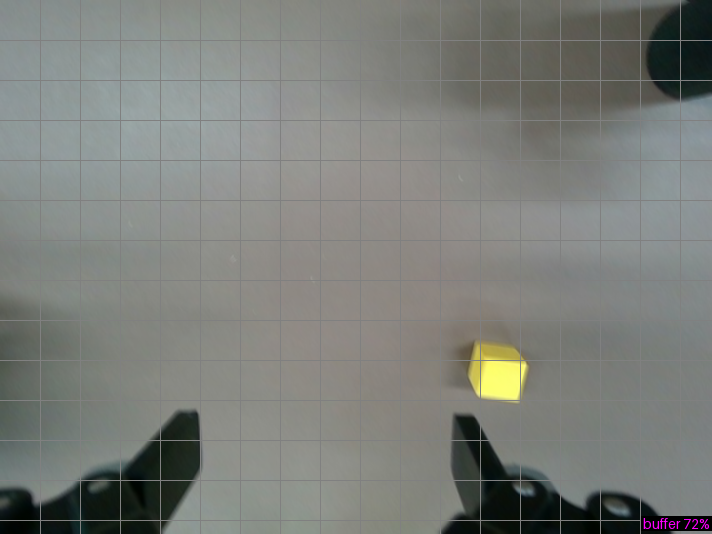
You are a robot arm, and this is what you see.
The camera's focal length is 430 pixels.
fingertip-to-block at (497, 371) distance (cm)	37.3
